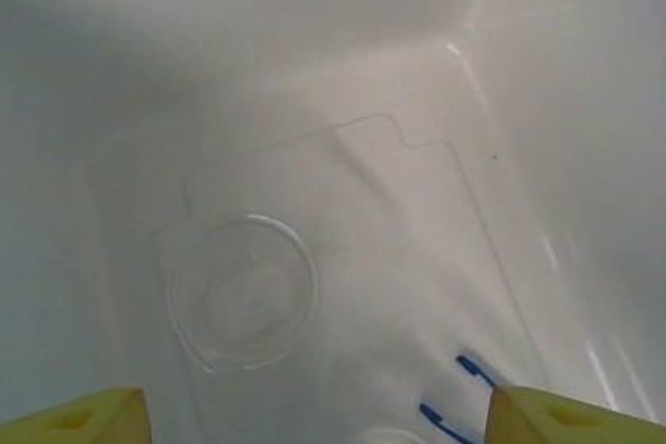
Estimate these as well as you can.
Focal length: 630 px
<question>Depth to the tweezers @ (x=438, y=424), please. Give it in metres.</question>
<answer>0.246 m or so.</answer>
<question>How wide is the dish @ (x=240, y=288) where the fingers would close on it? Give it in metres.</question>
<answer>Close to 0.061 m.</answer>
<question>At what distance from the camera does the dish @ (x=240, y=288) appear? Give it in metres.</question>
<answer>Roughly 0.260 m from the viewpoint.</answer>
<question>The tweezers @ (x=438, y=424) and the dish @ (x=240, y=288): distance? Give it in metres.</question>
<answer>I'd say 0.096 m.</answer>
